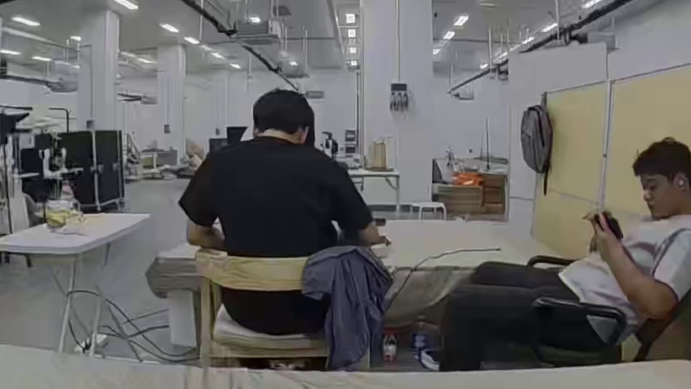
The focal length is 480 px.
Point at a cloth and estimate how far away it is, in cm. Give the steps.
Location: (350, 280)
Endpoints: (335, 246), (371, 354)
Span in pixels = sqrt((371 - 335)^2 + (354 - 246)^2) = 114 px
Physical span: about 34.0 cm
Distance = focal length * physical span / span in pixels = 480 * 34.0 / 114 = 143.2 cm
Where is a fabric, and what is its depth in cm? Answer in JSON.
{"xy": [491, 307], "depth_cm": 146.8}
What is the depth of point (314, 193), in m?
1.358
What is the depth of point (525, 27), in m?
7.940
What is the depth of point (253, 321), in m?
1.461
